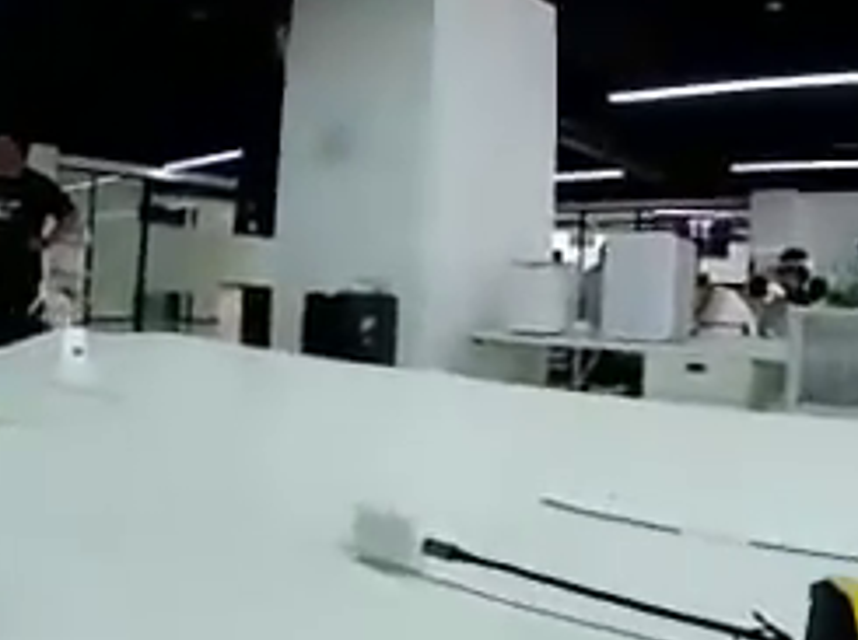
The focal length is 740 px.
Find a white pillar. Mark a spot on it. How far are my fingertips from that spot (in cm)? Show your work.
Where the fingertips would meet: at (451, 574), depth ~ 12.8 cm
White pillar: at (425, 61), depth ~ 327.1 cm
Ahead = object depth - fingertip depth = 327.1 - 12.8 = 314.3 cm
Right of the fingertips ~ 15.1 cm
Down from the fingertips ~ -101.4 cm
Total distance = sqrt(ahead**2 + right**2 + down**2) = sqrt(314.3**2 + 15.1**2 + (-101.4)**2) = 330.6 cm
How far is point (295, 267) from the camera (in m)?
3.724
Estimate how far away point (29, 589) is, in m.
0.331
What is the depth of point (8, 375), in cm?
104.2
